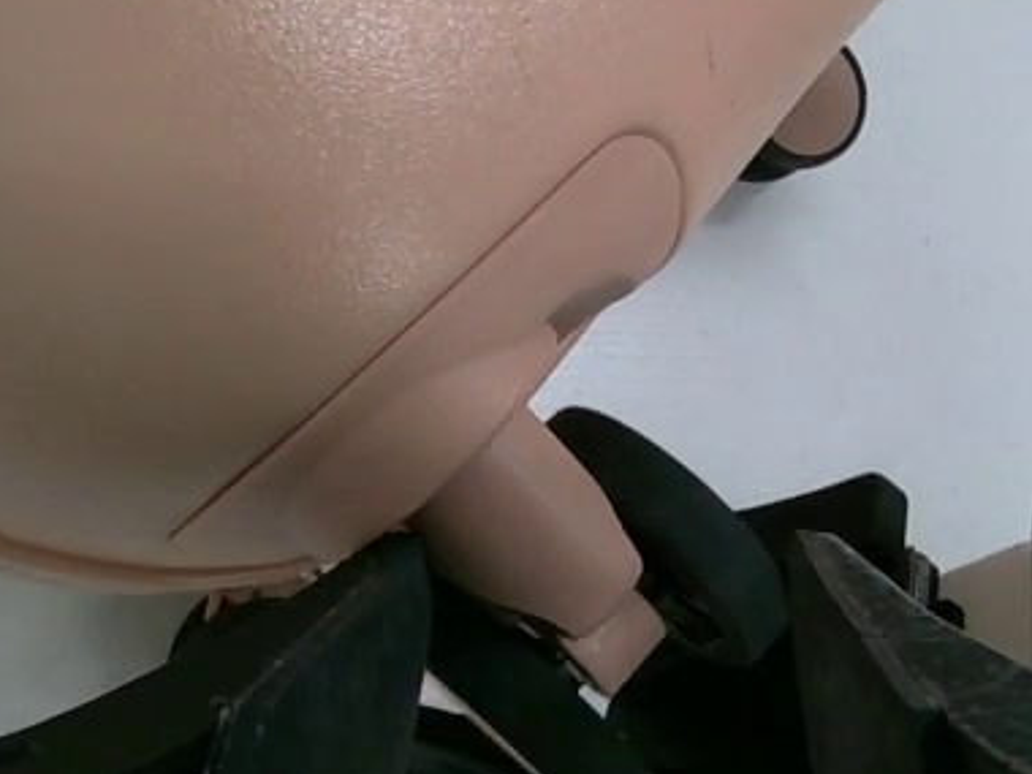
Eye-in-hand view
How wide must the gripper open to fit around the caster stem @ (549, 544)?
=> 2.0 cm.
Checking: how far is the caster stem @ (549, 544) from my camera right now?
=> 15.0 cm.
